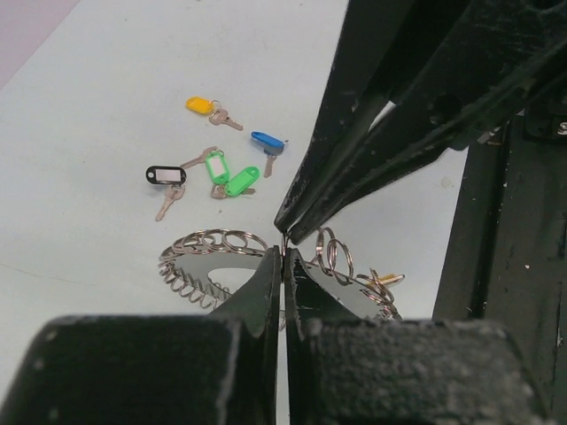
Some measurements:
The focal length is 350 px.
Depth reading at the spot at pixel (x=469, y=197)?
15.0 inches
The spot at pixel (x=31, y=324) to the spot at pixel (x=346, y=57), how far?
17.2 inches
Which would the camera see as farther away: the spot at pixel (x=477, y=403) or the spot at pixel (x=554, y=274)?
The spot at pixel (x=554, y=274)
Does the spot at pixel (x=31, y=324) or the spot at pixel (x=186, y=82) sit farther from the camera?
The spot at pixel (x=186, y=82)
